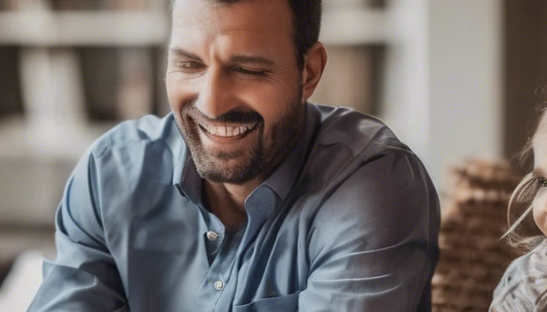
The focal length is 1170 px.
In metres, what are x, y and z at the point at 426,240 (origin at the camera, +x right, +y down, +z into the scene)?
(0.19, 0.11, 1.49)

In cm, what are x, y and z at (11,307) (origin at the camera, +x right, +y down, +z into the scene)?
(-54, 32, 239)

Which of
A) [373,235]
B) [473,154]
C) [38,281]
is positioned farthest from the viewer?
[473,154]

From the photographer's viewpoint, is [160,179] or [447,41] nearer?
[160,179]

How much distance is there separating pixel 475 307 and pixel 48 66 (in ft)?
9.80

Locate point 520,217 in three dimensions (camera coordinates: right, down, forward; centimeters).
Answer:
(30, 8, 146)

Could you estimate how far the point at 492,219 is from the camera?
1996 millimetres

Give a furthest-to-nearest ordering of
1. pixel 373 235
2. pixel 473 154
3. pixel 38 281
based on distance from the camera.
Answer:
pixel 473 154, pixel 38 281, pixel 373 235

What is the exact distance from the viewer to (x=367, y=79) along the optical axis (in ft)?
14.9

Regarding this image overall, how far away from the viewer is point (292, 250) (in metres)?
1.53

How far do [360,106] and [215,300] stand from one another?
301 centimetres

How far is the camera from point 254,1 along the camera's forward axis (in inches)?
56.8

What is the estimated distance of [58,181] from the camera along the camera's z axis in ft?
15.5

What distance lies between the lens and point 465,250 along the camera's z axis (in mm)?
1951

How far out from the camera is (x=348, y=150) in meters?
1.55

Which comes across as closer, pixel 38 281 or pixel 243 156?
pixel 243 156

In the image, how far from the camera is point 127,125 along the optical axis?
5.66 feet

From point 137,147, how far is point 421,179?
41cm

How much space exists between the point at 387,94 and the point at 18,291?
2322 mm

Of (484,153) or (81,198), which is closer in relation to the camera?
(81,198)

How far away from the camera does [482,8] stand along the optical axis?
4.35m

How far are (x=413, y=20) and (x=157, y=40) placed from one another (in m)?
0.98

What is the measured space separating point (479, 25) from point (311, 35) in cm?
291
